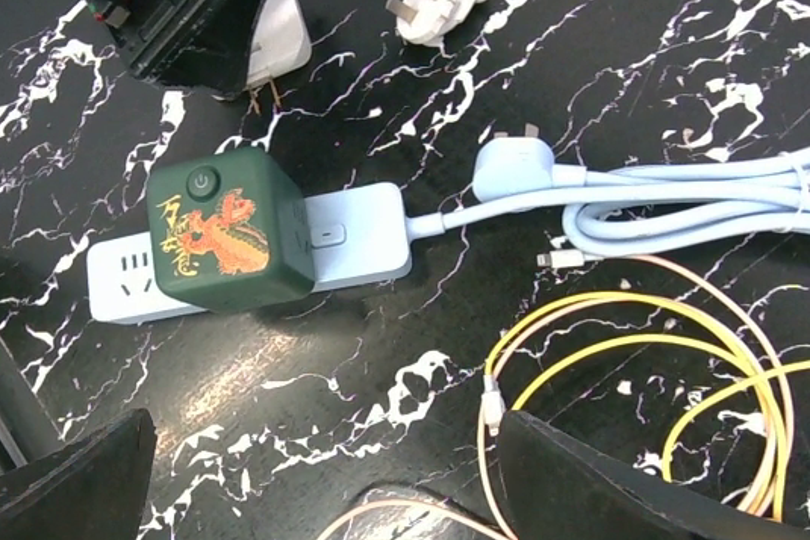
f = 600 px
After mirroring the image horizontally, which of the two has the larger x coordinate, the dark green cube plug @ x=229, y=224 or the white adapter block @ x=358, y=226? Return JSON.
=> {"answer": "the dark green cube plug"}
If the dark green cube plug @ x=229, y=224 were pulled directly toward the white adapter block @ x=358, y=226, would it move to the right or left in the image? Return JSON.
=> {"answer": "right"}
